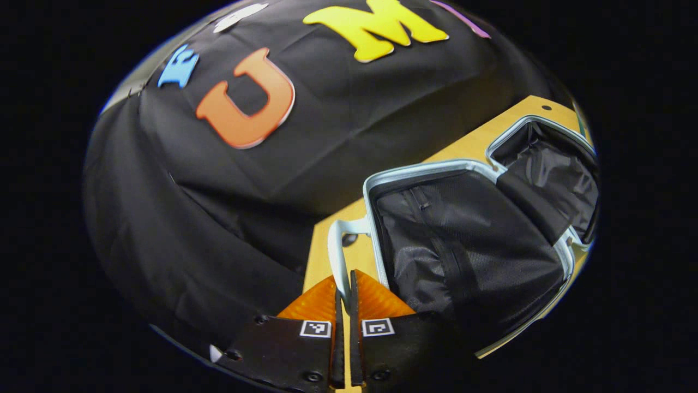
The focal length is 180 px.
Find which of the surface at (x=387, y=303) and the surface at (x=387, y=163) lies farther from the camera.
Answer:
surface at (x=387, y=163)
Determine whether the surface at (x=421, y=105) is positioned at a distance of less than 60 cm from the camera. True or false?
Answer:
true
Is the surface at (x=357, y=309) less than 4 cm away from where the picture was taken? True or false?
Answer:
false
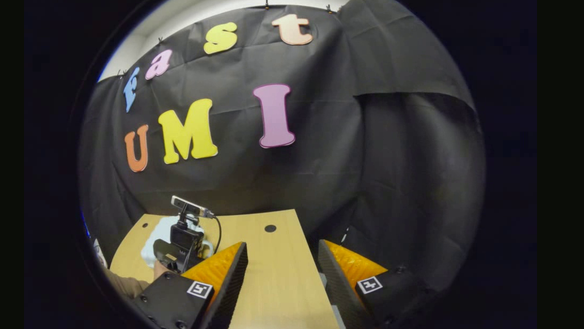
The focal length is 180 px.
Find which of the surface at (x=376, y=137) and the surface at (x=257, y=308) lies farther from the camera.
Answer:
surface at (x=376, y=137)
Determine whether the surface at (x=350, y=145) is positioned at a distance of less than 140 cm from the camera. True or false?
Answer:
true
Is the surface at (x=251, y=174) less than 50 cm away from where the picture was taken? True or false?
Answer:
false
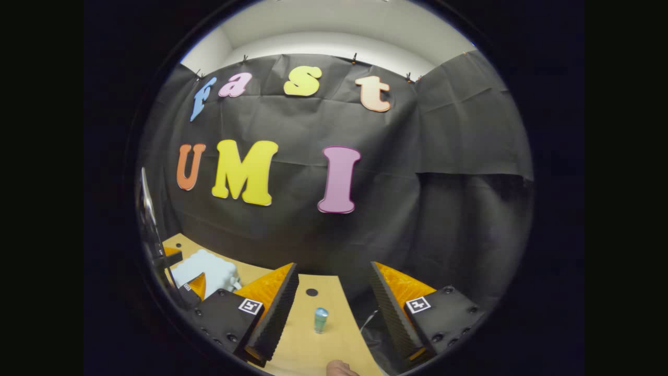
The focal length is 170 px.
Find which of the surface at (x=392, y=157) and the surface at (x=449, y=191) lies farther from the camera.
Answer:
surface at (x=392, y=157)
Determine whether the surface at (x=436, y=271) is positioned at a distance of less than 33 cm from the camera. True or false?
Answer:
false
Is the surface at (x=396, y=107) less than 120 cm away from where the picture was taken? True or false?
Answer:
true
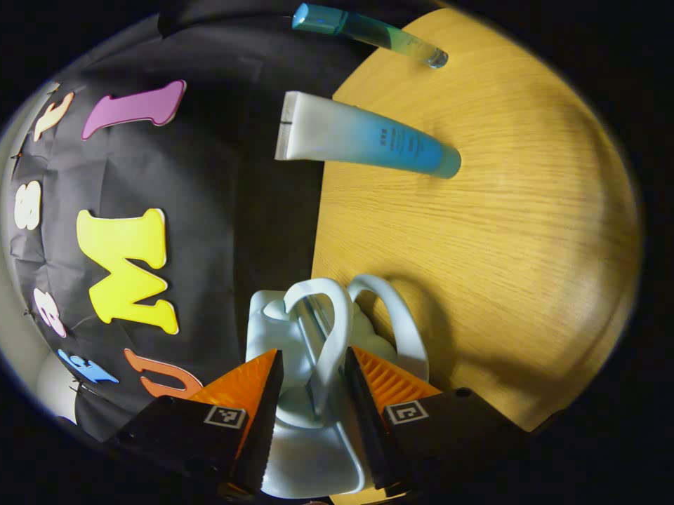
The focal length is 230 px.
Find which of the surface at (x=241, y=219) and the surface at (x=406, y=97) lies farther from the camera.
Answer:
surface at (x=241, y=219)
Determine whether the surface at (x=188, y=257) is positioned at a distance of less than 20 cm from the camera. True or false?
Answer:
false
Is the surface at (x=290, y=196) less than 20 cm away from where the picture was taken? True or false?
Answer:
false
